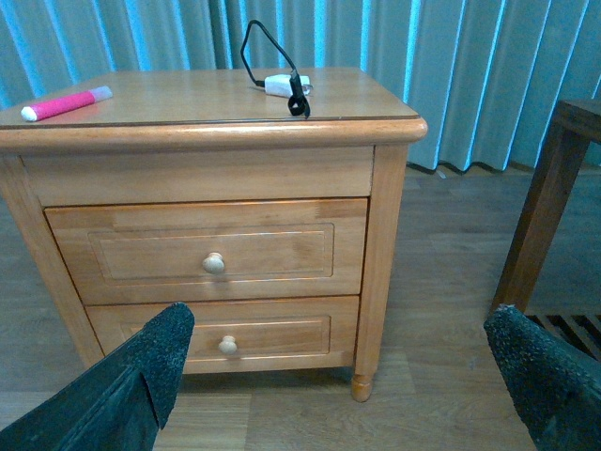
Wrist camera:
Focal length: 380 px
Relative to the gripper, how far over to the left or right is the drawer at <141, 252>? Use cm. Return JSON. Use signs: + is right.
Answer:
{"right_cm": -20.2}
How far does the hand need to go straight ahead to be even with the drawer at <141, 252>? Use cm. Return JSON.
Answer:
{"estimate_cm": 30.0}
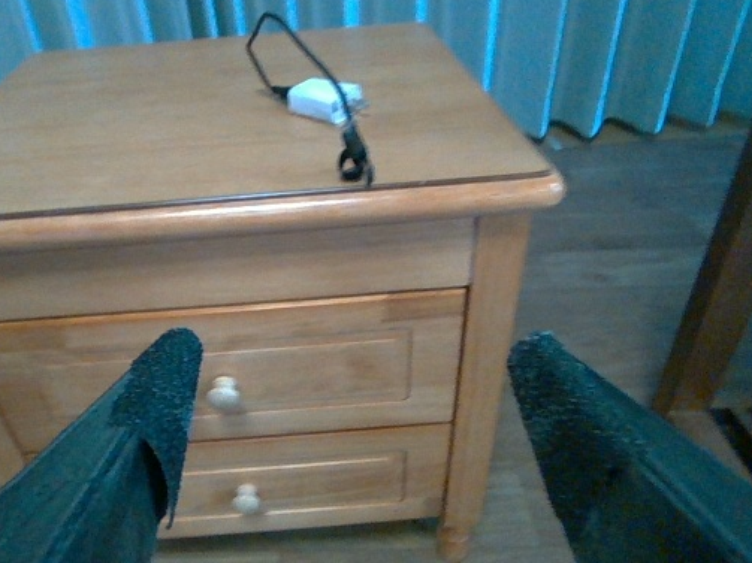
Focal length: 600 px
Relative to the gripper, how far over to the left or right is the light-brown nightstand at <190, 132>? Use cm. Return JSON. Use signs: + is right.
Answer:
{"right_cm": -9.0}
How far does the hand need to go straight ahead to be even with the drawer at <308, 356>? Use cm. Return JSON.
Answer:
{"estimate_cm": 26.1}
